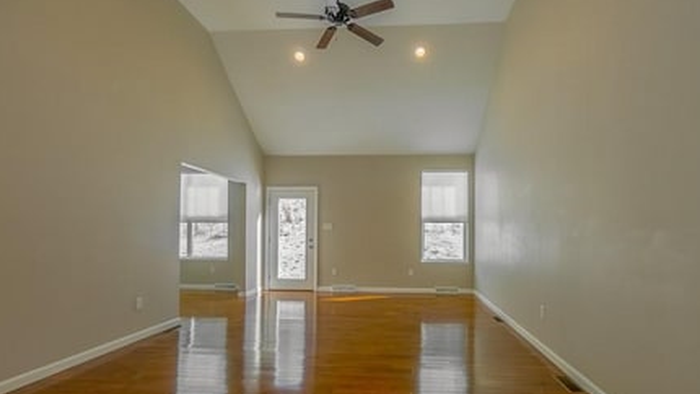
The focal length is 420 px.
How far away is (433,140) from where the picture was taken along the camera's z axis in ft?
23.9

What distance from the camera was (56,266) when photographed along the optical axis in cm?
319

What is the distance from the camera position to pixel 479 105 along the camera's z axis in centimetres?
633

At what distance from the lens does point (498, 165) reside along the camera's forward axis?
5301mm

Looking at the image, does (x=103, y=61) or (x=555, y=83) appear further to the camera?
(x=103, y=61)

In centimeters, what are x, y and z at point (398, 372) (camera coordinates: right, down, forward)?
(37, 132, 300)

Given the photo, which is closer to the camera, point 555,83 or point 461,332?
point 555,83

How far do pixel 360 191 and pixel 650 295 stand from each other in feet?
19.9

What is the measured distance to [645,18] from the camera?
6.54 ft

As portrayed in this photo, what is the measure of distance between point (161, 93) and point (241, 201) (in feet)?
9.57

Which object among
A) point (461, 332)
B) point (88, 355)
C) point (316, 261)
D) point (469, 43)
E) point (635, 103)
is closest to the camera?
point (635, 103)

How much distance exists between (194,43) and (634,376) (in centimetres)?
550

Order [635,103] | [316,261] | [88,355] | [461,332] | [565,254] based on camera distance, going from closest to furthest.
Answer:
[635,103]
[565,254]
[88,355]
[461,332]
[316,261]

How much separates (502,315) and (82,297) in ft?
14.0

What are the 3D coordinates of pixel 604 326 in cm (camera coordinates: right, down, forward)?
(153, 78, 231)

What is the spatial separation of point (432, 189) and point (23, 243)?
6.01 meters

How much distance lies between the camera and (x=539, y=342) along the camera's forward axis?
136 inches

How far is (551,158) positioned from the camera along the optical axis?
327 centimetres

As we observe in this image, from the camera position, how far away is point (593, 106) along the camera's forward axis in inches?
99.7

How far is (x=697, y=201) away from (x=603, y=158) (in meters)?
0.85

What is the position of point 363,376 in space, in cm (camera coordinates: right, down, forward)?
(11, 130, 290)

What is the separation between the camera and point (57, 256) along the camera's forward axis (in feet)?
10.5

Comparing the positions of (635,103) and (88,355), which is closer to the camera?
(635,103)
